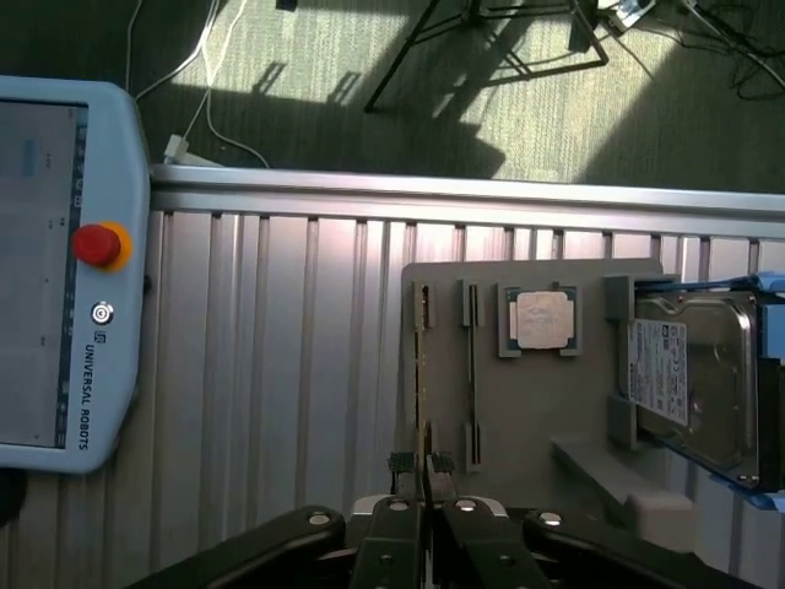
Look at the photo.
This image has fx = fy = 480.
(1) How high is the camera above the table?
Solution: Approximately 0.39 metres
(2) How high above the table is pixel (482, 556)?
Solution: Approximately 0.31 metres
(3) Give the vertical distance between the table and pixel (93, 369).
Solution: Approximately 0.04 metres
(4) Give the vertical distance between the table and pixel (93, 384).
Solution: Approximately 0.04 metres
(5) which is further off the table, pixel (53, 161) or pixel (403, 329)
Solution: Pixel (53, 161)
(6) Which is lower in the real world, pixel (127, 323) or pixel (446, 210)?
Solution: Pixel (446, 210)
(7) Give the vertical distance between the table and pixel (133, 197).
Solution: Approximately 0.04 metres
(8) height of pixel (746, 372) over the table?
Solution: Approximately 0.15 metres
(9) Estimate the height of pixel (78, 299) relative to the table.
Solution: Approximately 0.04 metres
